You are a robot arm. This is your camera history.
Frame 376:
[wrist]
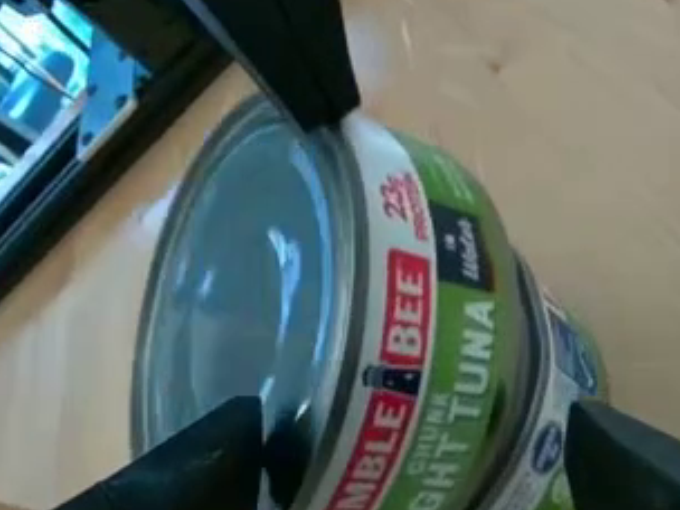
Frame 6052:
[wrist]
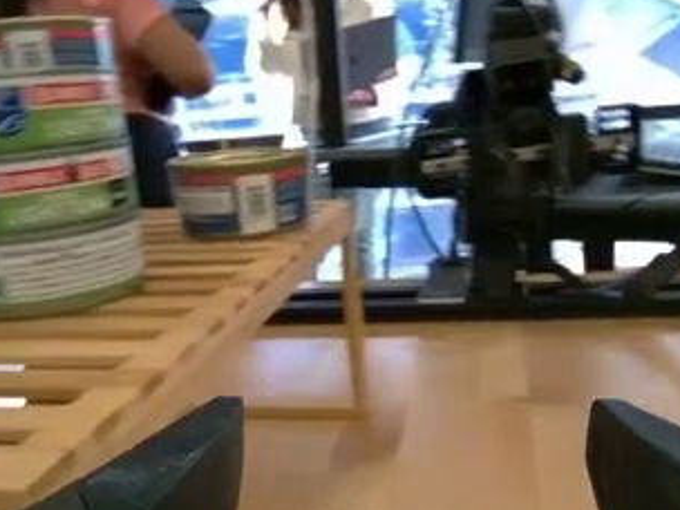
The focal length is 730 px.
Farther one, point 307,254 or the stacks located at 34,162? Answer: Point 307,254.
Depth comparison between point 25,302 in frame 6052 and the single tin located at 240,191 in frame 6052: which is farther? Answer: The single tin located at 240,191 in frame 6052.
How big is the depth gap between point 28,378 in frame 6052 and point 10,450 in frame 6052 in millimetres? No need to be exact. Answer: About 50 millimetres.
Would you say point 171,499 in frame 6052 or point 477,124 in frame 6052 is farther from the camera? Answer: Point 477,124 in frame 6052.
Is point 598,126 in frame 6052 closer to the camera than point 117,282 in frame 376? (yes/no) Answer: No.
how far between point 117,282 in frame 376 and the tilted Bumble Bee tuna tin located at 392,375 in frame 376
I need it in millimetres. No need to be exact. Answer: About 278 millimetres.
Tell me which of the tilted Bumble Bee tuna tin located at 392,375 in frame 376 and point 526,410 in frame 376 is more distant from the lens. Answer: Point 526,410 in frame 376.
